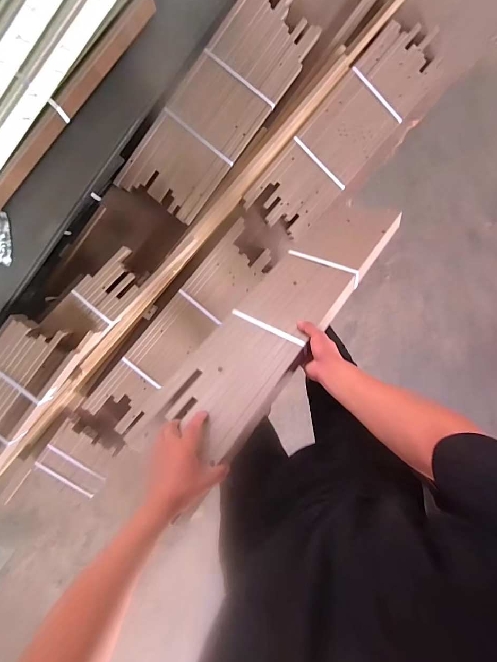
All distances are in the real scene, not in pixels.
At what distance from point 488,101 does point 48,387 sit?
208.9 cm

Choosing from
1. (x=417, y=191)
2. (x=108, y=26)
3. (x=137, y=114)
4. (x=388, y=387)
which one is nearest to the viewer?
(x=388, y=387)

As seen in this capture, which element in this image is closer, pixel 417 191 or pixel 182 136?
pixel 182 136

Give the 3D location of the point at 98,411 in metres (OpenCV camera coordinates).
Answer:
(-0.585, 0.311, 1.249)

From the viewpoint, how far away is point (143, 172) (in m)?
1.071

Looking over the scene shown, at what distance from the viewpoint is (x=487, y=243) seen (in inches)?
57.20

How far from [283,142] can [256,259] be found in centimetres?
42.5

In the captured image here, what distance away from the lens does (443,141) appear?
1.415 m

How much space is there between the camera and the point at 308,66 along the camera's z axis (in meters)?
1.076

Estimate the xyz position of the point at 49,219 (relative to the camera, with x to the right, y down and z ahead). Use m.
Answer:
(-0.629, -0.354, 0.983)

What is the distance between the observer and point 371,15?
1082 mm

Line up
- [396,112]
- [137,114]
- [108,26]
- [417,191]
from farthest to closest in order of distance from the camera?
1. [417,191]
2. [396,112]
3. [137,114]
4. [108,26]

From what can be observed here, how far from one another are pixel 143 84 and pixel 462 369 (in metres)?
1.783

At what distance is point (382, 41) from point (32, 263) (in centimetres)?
142.6

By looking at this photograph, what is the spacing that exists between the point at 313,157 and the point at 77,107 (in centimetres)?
77.1

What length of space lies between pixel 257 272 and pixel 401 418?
786 mm

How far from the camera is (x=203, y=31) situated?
0.979 meters

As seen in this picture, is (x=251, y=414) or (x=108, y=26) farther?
(x=108, y=26)

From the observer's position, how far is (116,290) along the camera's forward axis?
103.5 cm

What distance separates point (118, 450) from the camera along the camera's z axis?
1.302 meters

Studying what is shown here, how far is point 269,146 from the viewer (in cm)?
109.3

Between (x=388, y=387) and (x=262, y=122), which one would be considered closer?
(x=388, y=387)

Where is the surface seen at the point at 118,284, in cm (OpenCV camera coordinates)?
(-42.8, -15.4, 103.2)
